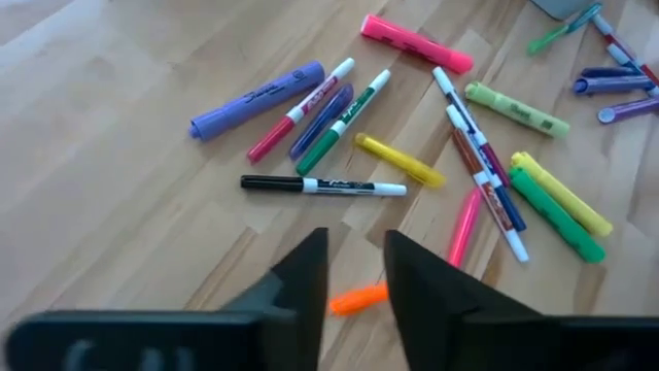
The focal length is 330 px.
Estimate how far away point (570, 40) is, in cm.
42.5
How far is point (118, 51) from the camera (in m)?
0.253
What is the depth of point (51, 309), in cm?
20.0
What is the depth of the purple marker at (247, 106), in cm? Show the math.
Real span ≈ 12.1 cm
Edges: (189, 134), (322, 70)
Apparent span = √((322 - 189)² + (134 - 70)²) = 148 px
Depth = focal length × real span / apparent span = 330 × 12.1 / 148 = 27.0 cm
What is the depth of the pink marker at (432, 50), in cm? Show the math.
Real span ≈ 12.1 cm
Edges: (362, 23), (471, 66)
Apparent span = √((471 - 362)² + (66 - 23)²) = 117 px
Depth = focal length × real span / apparent span = 330 × 12.1 / 117 = 34.1 cm
